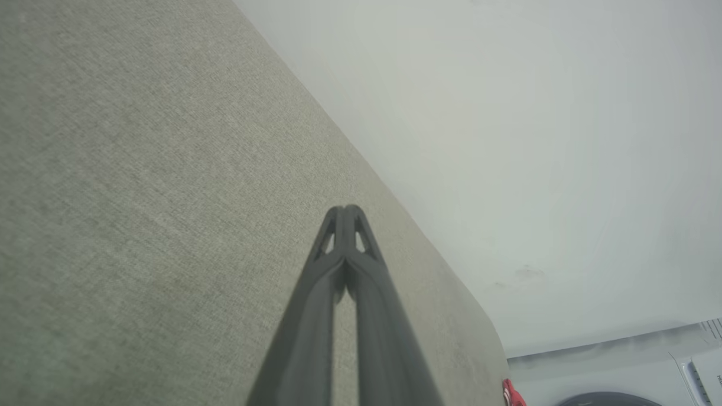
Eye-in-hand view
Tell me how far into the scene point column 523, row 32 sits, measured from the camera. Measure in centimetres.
Depth: 48.0 centimetres.
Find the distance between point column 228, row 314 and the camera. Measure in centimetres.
About 16.9 centimetres.
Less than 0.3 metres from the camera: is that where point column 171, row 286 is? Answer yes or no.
Yes
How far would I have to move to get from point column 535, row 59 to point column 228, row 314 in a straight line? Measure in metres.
Looks like 0.605 metres.
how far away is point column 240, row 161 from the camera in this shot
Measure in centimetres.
Approximately 22.2 centimetres.
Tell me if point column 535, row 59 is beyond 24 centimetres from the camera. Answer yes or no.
Yes
